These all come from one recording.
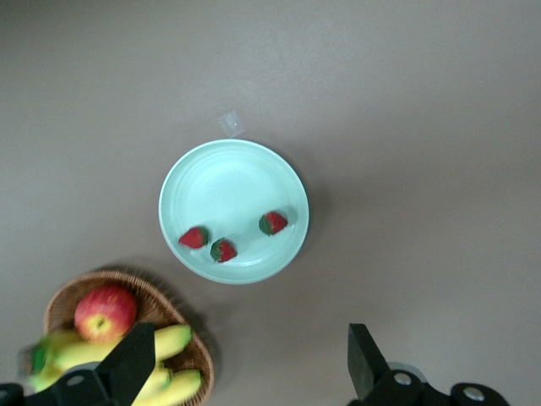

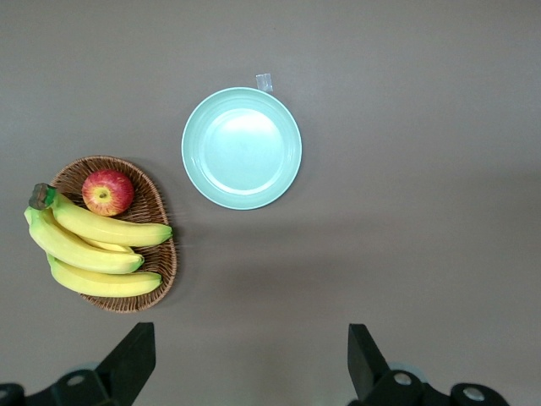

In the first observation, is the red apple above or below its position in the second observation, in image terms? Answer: below
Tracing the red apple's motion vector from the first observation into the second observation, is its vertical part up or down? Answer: up
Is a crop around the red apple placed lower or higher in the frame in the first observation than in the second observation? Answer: lower
